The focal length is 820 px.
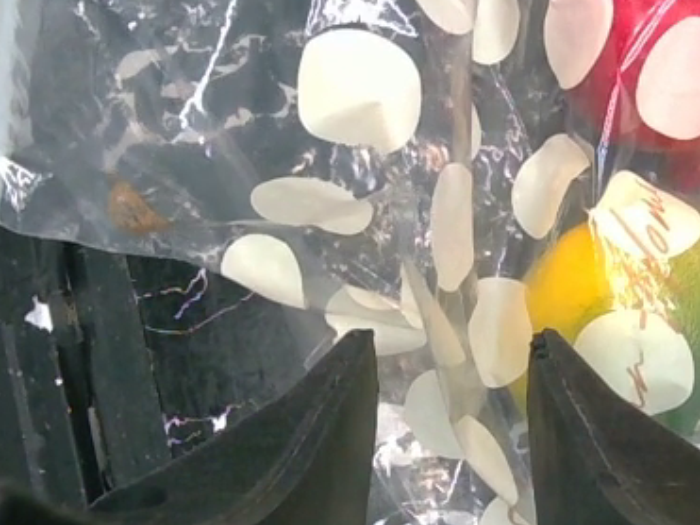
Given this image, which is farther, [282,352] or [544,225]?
[282,352]

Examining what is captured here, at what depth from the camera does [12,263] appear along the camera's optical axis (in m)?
0.324

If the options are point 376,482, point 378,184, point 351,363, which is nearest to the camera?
point 351,363

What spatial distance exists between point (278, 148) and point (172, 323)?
0.133 m

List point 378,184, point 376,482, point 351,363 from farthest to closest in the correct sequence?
point 376,482 > point 378,184 > point 351,363

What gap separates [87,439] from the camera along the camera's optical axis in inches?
12.28

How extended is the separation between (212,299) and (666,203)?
0.166m

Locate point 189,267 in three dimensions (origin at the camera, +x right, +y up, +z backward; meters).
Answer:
(-0.055, -0.001, -0.299)

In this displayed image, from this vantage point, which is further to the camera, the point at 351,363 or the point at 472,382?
the point at 472,382

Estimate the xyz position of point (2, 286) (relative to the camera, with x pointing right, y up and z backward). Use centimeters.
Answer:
(-12.8, -0.9, -32.4)

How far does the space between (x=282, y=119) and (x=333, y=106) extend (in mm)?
16

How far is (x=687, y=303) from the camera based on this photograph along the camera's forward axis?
0.609 feet

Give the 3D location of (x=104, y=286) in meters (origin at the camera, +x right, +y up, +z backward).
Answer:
(-0.088, -0.008, -0.312)

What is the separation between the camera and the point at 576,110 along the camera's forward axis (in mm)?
186

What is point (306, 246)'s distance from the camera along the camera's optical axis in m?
0.195

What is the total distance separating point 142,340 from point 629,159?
19.0cm

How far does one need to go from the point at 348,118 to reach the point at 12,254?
0.648ft

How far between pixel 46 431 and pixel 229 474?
25.5 centimetres

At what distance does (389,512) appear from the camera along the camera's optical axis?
273 millimetres

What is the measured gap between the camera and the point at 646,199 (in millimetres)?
187

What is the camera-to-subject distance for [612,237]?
0.614 feet

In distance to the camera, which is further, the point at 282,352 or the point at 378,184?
the point at 282,352

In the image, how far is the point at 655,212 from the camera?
0.187m
